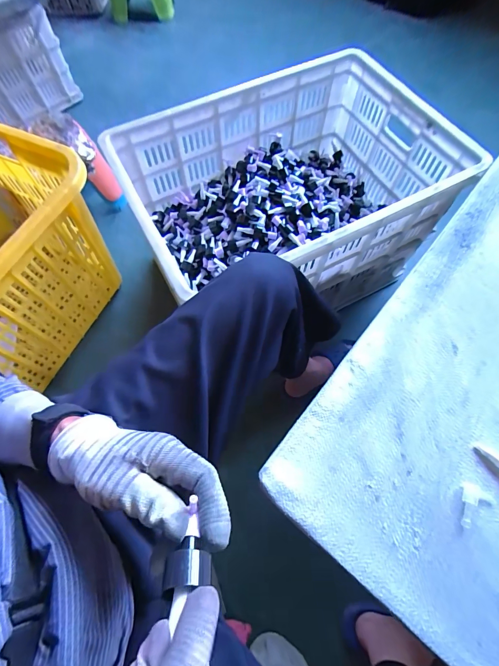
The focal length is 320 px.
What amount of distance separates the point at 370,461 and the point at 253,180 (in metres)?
0.670

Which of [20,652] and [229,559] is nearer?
[20,652]

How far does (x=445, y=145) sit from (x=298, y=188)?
31.9 cm

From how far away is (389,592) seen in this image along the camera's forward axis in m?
0.351

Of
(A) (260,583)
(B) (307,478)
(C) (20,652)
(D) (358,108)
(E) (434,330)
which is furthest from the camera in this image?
(D) (358,108)

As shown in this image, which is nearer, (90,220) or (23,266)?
(23,266)

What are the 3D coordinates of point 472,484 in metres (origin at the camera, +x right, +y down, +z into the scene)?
(0.266, 0.181, 0.387)

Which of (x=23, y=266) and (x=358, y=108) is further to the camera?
(x=358, y=108)

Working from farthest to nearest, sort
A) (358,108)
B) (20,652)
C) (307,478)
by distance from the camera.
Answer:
(358,108)
(307,478)
(20,652)

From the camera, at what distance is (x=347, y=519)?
14.91 inches

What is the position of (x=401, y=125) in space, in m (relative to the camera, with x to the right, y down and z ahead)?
(0.362, -0.494, 0.767)

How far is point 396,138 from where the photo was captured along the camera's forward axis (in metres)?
0.797

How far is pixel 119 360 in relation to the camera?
1.354 ft

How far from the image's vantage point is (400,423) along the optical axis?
42.0 centimetres

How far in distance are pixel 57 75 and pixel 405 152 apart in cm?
134.9

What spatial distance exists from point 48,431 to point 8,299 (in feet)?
1.584

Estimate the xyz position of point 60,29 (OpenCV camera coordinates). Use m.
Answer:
(-1.016, -1.628, 1.714)

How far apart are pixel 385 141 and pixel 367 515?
0.849m

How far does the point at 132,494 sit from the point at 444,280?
51.8cm

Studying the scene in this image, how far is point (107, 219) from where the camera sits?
1.119 metres

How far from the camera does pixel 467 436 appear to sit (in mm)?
412

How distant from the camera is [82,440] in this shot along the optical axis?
10.30 inches

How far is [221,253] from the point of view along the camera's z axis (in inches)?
28.95
